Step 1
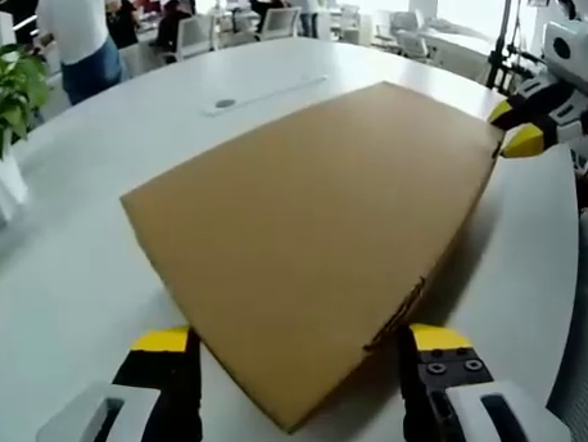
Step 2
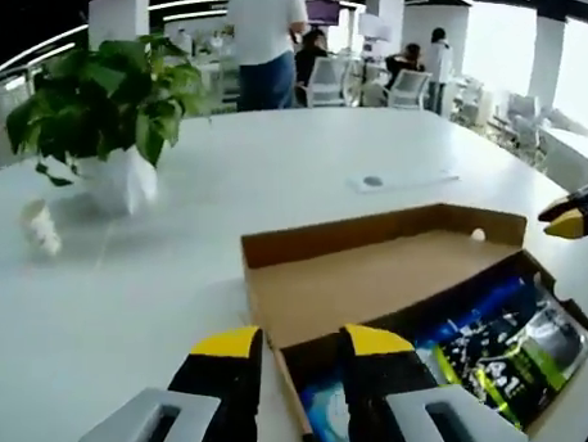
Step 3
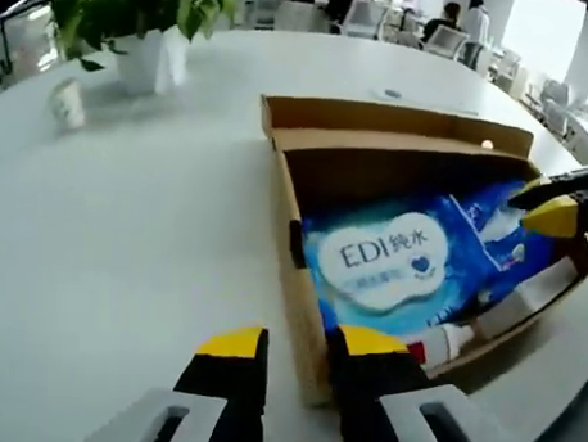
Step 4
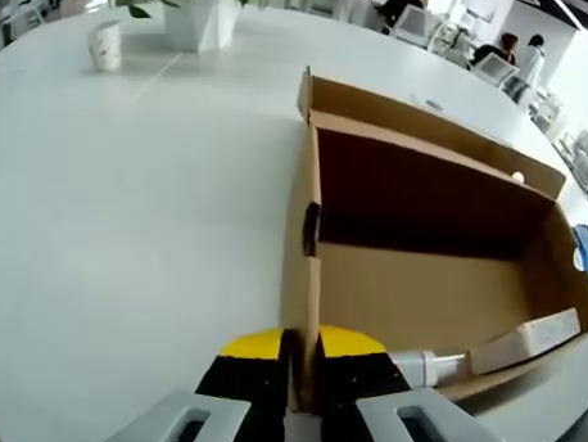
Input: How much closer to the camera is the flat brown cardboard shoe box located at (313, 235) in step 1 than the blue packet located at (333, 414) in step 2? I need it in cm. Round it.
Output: 5
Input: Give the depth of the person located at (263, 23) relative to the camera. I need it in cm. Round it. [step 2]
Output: 112
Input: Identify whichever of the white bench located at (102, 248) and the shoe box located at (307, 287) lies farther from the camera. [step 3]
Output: white bench
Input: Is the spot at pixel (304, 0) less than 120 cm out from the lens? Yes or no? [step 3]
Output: No
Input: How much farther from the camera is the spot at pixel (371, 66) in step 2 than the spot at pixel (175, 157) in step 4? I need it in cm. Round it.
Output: 301
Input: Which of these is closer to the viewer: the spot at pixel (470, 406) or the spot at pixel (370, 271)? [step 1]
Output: spot at pixel (470, 406)
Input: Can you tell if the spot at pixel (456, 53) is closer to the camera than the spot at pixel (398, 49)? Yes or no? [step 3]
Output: No
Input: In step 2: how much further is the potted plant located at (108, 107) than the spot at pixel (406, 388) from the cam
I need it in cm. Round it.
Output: 23
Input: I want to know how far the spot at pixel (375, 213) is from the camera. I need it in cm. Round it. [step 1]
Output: 13
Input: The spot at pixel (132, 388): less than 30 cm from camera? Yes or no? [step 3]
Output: Yes
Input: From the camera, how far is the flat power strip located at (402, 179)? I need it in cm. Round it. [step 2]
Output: 54
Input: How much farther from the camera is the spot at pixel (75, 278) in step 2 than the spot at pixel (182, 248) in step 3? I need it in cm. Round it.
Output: 8
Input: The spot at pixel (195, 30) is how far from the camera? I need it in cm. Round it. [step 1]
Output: 200
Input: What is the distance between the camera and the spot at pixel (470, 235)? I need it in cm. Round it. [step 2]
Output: 31
